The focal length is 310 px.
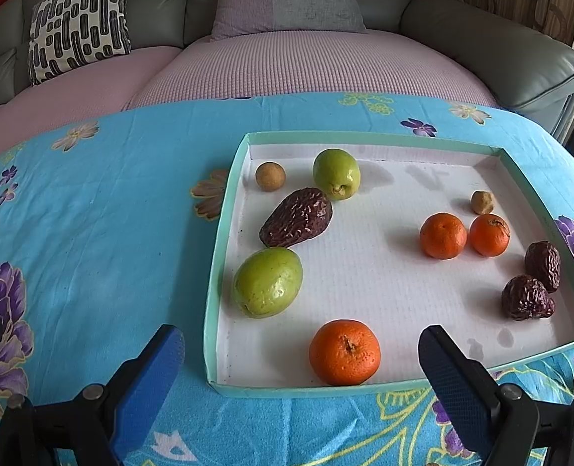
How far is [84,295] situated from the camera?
20.3 cm

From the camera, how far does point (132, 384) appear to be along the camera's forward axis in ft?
0.229

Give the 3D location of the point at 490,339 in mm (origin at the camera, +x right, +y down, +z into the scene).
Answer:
(143, 75, 171)

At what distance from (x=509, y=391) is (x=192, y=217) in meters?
0.250

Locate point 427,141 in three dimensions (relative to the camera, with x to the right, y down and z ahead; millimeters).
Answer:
(146, -97, 286)

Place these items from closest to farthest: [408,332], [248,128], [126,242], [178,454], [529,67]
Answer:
1. [178,454]
2. [408,332]
3. [126,242]
4. [248,128]
5. [529,67]

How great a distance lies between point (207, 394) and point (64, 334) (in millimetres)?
128

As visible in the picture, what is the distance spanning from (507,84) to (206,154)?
1.967 feet

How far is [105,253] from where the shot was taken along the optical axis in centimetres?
23.1

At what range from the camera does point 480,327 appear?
17.8 centimetres

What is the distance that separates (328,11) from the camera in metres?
0.634

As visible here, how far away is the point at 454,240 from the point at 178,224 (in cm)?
22.1

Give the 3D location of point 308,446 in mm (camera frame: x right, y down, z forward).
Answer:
(11, 118, 138)

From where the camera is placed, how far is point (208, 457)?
0.133m

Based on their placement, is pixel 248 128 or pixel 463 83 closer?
pixel 248 128

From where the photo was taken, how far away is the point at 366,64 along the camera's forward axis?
1.621 ft

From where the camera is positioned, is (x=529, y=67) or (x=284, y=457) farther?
(x=529, y=67)

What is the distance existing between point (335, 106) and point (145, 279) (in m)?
0.318

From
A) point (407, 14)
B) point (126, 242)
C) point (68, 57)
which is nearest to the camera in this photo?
point (126, 242)

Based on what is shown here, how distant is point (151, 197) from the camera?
0.278 meters

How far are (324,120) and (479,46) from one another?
52.6 centimetres

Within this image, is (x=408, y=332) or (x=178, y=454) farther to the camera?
(x=408, y=332)

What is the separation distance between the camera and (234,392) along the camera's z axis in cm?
14.2
